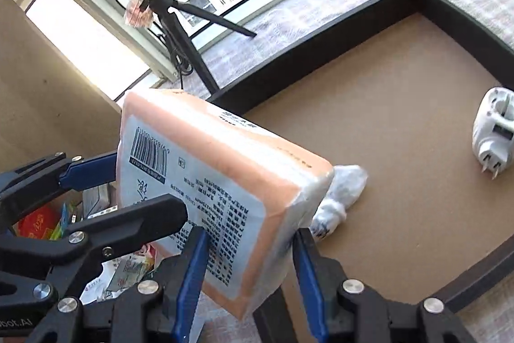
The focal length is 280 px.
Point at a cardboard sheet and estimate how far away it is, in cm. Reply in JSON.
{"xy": [14, 95], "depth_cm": 32.1}
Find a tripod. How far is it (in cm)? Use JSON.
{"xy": [177, 36], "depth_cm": 33.3}
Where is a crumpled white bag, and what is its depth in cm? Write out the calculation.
Position in the image: (340, 195)
Edge pixels: (323, 238), (354, 165)
Size in pixels = √((354 - 323)² + (238 - 165)²) = 79 px
Real size ≈ 6.9 cm
Distance from the camera = focal length × real size / size in pixels = 280 × 6.9 / 79 = 24.5 cm
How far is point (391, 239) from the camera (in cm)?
21.5
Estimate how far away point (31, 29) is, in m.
0.270
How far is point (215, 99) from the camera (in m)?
0.338
